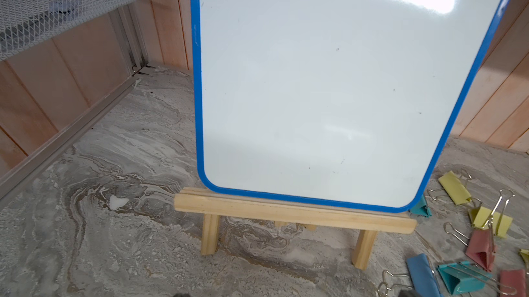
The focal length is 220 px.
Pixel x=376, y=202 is 3.5 inches above the tabletop.
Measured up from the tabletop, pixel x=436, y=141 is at 5.8 inches.
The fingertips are 5.7 inches off the tabletop.
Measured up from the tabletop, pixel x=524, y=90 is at 4.1 inches.
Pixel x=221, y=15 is 7.7 inches above the tabletop.
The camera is 9.8 inches above the tabletop.
